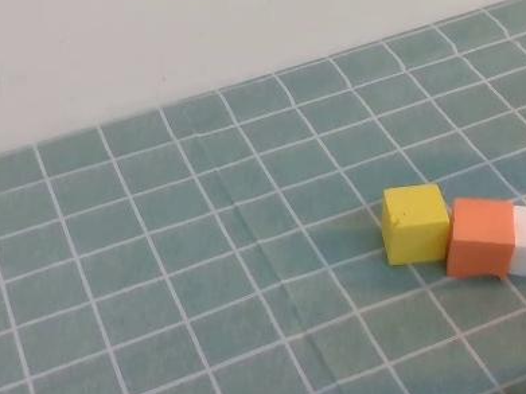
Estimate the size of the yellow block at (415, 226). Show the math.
Actual span ≈ 4.7 cm
Opposite edges: (412, 186), (419, 261)
Span in pixels = √((419 − 412)² + (261 − 186)²) = 75 px
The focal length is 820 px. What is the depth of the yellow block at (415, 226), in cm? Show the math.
Distance from the camera = focal length × actual span ÷ span in pixels = 820 × 4.7 ÷ 75 = 51.4 cm
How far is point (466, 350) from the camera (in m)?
0.477
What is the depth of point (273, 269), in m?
0.523
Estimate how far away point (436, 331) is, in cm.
48.6
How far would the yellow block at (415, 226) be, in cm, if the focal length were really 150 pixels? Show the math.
Distance from the camera = focal length × actual span ÷ span in pixels = 150 × 4.7 ÷ 75 = 9.4 cm
